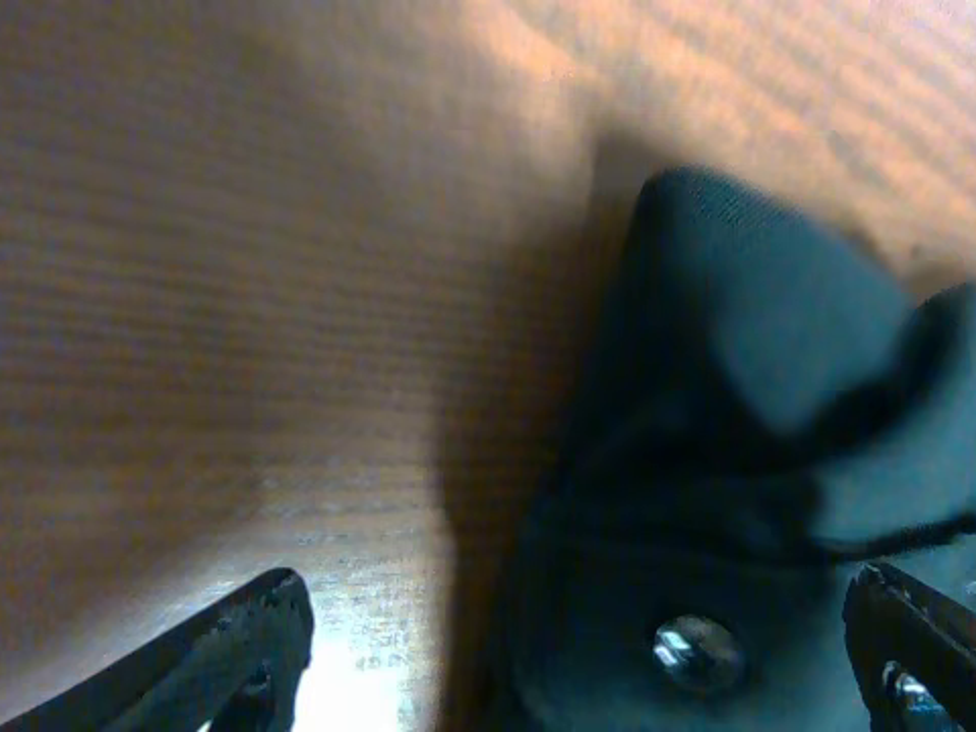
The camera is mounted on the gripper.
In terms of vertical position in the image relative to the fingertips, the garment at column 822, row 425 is further up.
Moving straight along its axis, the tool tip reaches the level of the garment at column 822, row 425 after 3.6 centimeters.
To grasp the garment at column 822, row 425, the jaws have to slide right.
